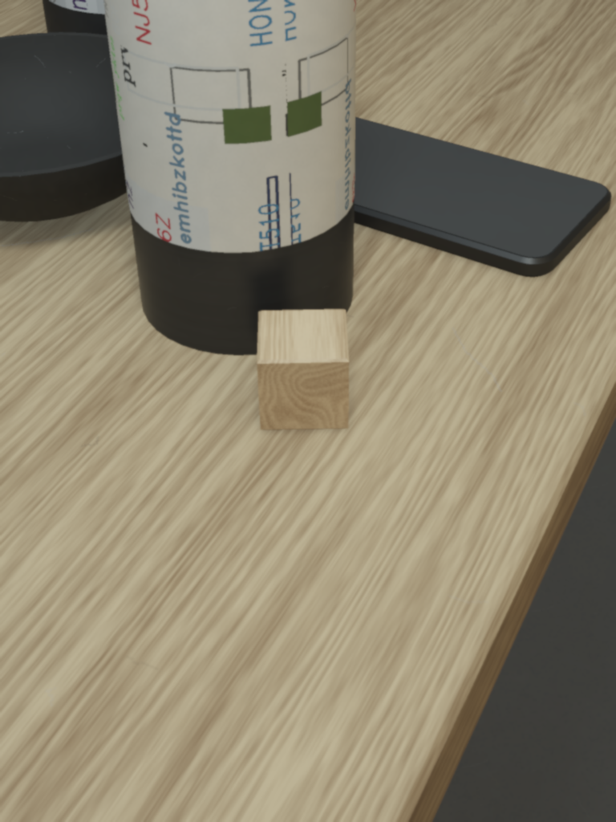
Operator: is the block at pixel (303, 369) behind the spot at (510, 742) depth-wise
Robot: no
Operator: How far does the camera sit from the phone at pixel (471, 200) (cm)? Tell me briefly.
Robot: The camera is 45.9 centimetres from the phone at pixel (471, 200).
Operator: Depth of the spot at (26, 143) minus depth of the spot at (176, 611) (cm)? Tell me briefly.
Robot: 20.3 centimetres farther.
